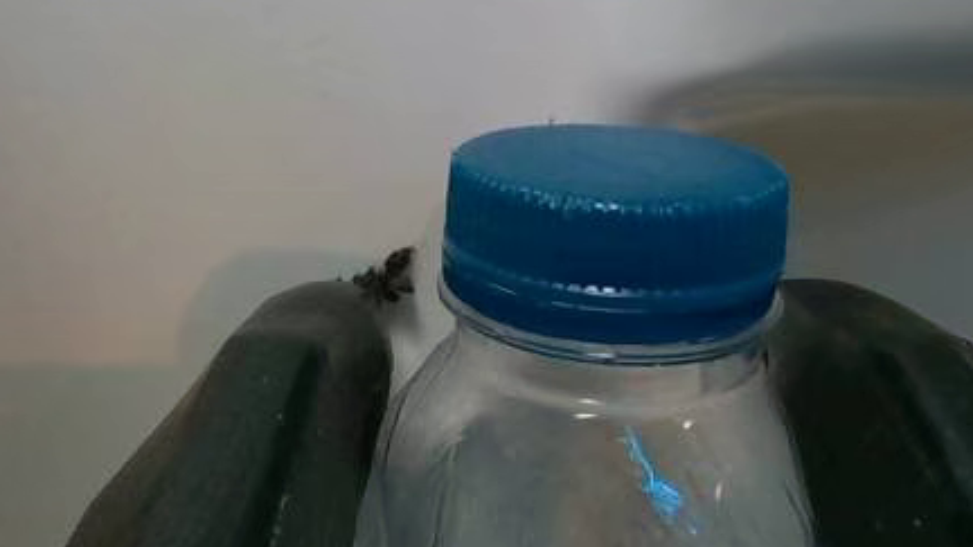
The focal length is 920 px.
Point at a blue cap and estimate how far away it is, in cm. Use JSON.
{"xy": [591, 232], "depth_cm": 6.9}
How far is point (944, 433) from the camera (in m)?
0.065
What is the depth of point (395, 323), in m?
0.105
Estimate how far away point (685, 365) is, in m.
0.077
